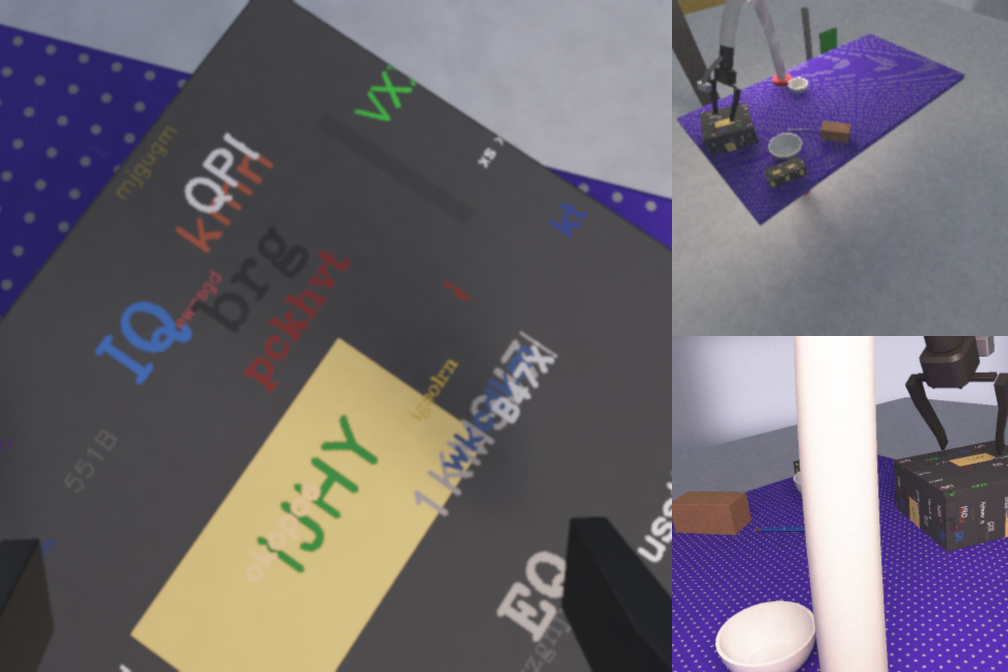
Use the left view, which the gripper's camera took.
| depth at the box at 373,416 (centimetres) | 14 |
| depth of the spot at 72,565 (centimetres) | 13 |
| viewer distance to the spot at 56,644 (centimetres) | 13 |
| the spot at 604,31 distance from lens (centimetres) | 126 |
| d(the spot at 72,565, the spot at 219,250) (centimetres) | 6 |
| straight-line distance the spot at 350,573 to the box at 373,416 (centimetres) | 3 |
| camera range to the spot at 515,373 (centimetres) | 14 |
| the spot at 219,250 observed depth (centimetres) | 14 |
